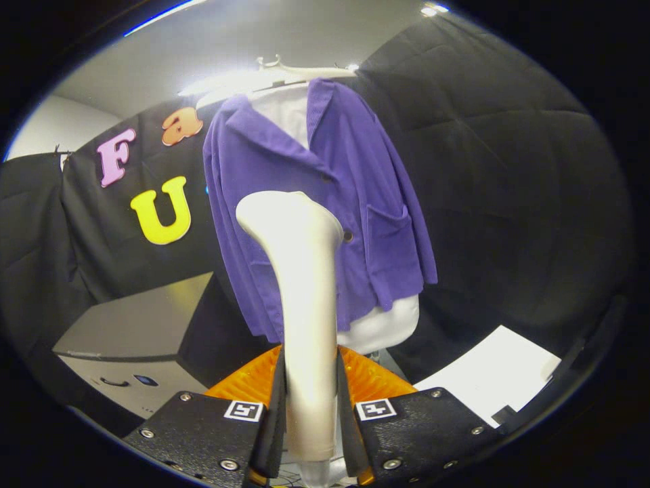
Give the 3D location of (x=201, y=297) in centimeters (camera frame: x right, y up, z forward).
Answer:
(-22.1, -10.9, 34.4)

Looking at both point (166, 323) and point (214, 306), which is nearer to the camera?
point (166, 323)

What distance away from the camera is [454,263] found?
825 millimetres

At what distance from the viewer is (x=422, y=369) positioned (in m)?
1.02

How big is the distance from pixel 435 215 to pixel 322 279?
901 millimetres

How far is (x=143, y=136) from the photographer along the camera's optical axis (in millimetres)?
682

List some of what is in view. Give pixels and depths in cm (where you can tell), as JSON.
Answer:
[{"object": "garment steamer", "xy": [302, 298], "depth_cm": 12.4}, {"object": "hanger", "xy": [302, 74]}, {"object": "white sheet", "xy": [491, 376]}, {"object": "pale dress form", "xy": [386, 324], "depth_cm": 44.6}]

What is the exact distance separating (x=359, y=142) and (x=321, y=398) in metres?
0.44

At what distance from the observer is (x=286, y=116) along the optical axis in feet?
1.21

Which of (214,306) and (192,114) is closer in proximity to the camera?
(214,306)

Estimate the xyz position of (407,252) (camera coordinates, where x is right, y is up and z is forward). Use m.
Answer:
(0.171, -0.019, 0.435)

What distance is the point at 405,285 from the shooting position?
44.2 cm

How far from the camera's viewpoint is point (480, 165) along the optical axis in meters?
0.57

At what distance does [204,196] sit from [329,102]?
72.3 centimetres

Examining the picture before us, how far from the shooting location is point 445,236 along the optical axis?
844mm

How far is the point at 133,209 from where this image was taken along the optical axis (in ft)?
2.37

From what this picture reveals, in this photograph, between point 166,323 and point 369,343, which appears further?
point 369,343

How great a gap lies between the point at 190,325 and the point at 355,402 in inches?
11.82
